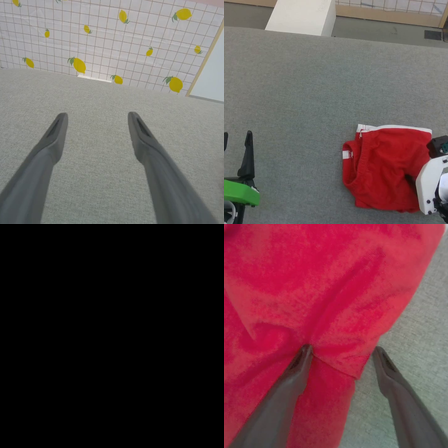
**What's the z-distance of the surface at (219, 17) from the camera in mm?**
Roughly 693 millimetres.

**If I drew a straight line from the surface at (195, 131) to the surface at (133, 172), how long would it be in mm?**
Roughly 162 millimetres.

**From the camera, how far is the surface at (156, 39) in mm?**
Roughly 761 millimetres.

